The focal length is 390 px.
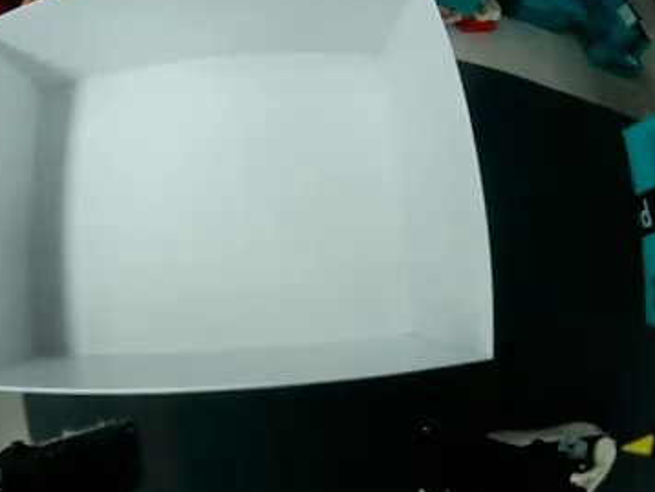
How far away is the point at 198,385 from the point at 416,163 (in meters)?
0.246

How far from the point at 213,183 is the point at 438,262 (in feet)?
0.676

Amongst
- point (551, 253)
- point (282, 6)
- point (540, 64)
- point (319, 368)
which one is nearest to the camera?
point (319, 368)

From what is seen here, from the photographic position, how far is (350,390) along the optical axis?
1.109 ft

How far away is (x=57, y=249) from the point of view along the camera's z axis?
30.8cm

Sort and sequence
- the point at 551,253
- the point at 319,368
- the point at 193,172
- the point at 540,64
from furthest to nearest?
the point at 540,64, the point at 551,253, the point at 193,172, the point at 319,368

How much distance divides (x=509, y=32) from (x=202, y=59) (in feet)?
5.045

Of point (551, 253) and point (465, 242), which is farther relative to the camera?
point (551, 253)

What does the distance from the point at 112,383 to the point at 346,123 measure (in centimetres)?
30.2

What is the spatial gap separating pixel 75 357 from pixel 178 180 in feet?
0.629

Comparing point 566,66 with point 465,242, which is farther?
point 566,66

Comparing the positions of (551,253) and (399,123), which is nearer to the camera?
(399,123)

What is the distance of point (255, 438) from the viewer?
1.047ft

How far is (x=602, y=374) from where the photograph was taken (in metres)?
0.391

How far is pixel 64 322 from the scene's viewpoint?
0.301 m

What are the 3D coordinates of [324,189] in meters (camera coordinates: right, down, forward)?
(-0.002, -0.052, 0.355)

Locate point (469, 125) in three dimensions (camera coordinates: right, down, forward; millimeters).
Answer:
(93, -79, 232)

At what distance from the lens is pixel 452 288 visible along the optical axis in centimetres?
27.1

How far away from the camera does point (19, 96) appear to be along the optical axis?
27.4cm

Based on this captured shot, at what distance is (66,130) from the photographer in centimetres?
32.1

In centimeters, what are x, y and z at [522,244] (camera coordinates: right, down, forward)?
(21.3, -0.8, 38.6)

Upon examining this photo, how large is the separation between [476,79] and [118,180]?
0.404m

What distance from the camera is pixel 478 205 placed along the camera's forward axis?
0.231m
